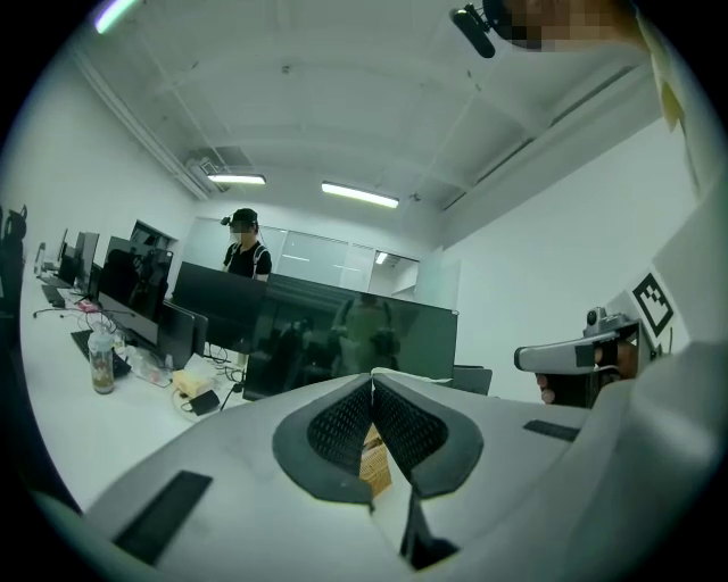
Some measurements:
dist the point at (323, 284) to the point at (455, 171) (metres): 3.18
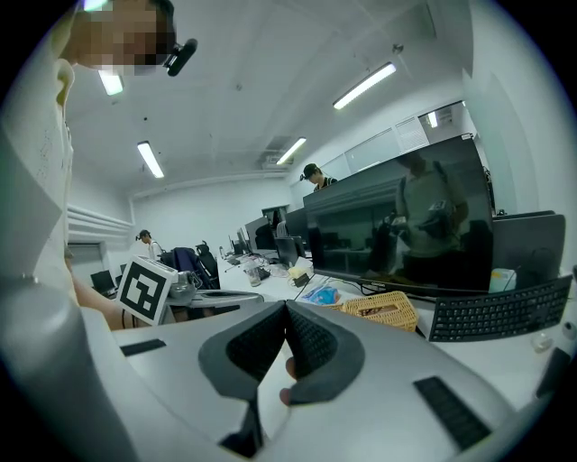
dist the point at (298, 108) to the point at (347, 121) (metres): 1.14
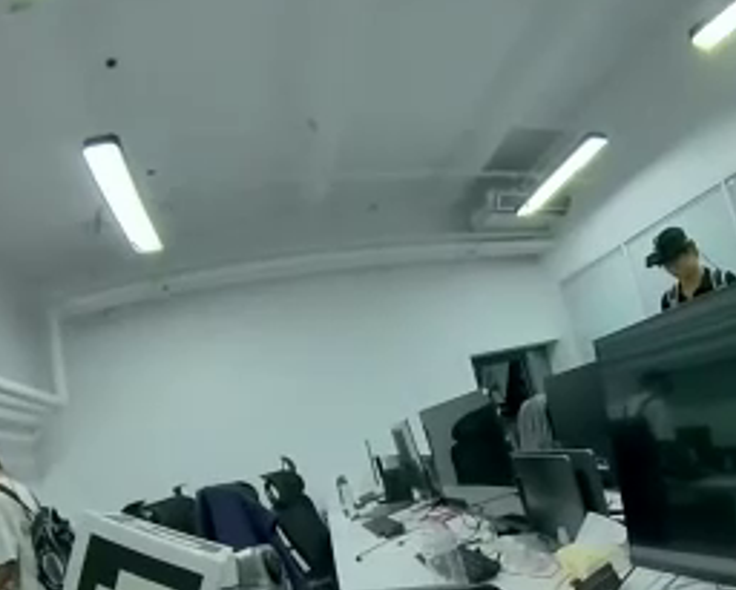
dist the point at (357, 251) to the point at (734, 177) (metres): 3.21
